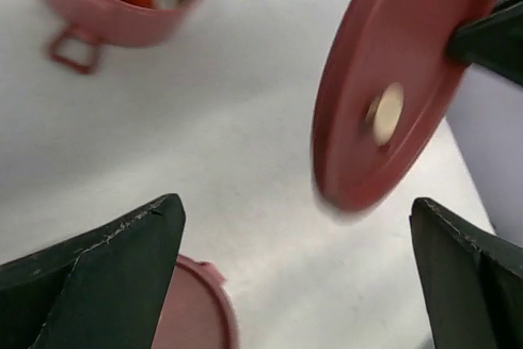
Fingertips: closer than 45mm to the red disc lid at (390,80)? No
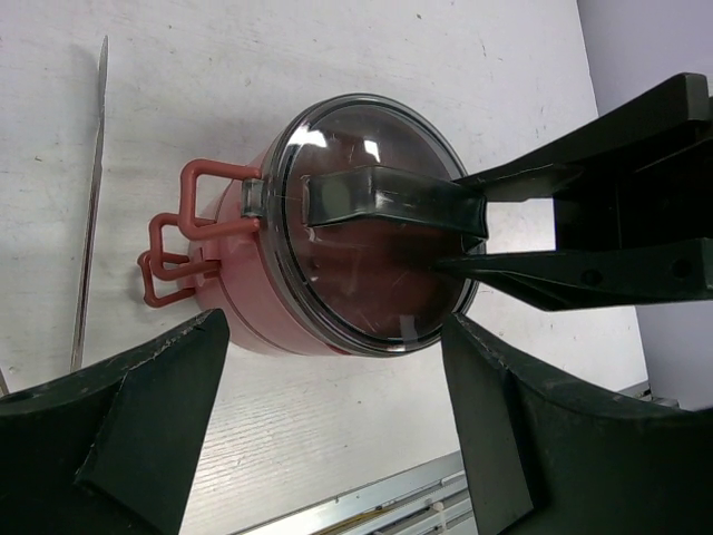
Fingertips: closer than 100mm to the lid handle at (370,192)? Yes
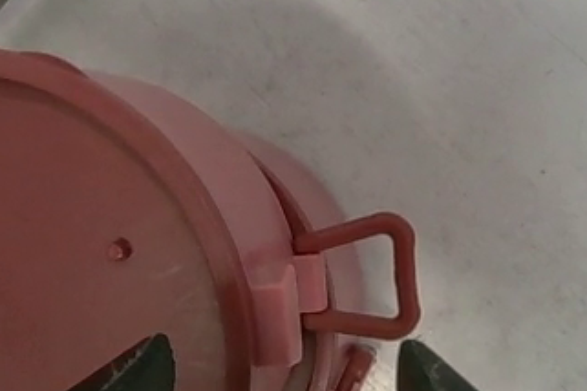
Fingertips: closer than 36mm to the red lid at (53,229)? No
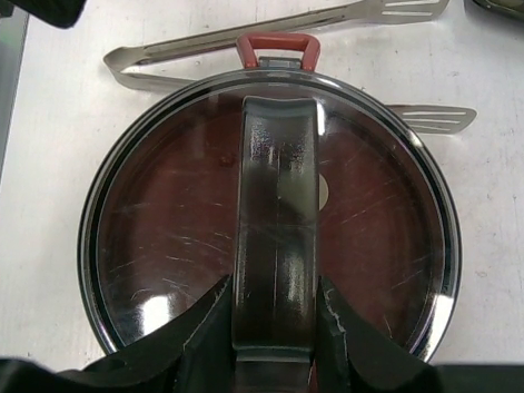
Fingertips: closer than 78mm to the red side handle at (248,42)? No
